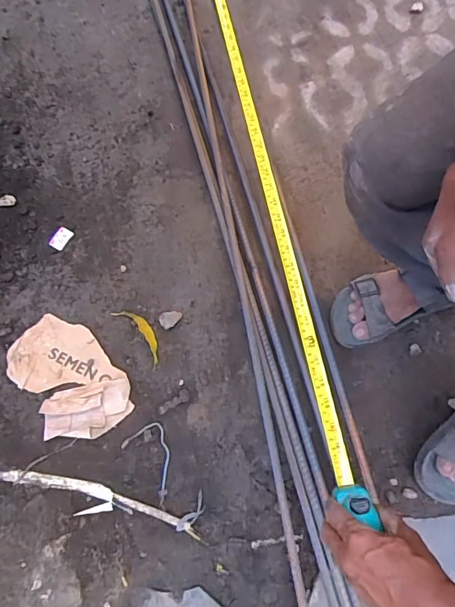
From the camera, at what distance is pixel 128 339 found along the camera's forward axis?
29.82 inches

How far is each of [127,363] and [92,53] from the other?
27.51 inches

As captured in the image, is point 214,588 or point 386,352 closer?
point 214,588

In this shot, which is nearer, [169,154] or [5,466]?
[5,466]

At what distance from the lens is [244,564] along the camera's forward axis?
65.3 centimetres

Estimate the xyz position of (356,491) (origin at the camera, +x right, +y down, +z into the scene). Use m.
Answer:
(0.136, 0.198, 0.453)

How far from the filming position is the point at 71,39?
0.97 meters

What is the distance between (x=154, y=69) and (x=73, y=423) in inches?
29.47

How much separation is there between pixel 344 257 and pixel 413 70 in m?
0.47

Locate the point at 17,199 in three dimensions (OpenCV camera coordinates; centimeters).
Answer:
(-40.9, -20.2, 83.6)

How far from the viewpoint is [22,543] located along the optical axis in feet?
1.96

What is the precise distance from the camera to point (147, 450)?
68.1 centimetres

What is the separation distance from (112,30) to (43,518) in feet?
3.29

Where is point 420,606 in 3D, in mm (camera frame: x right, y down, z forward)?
(150, 236, 333)

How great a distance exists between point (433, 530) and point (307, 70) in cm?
90.8

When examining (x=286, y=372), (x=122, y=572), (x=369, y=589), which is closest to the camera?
(x=369, y=589)

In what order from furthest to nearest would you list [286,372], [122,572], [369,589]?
[286,372] > [122,572] > [369,589]

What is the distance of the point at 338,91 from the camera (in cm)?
92.0

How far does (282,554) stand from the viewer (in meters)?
0.66

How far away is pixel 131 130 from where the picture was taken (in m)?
0.90

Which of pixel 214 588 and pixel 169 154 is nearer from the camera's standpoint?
pixel 214 588

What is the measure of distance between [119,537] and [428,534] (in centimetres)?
46.4

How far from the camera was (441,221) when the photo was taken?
0.32 meters
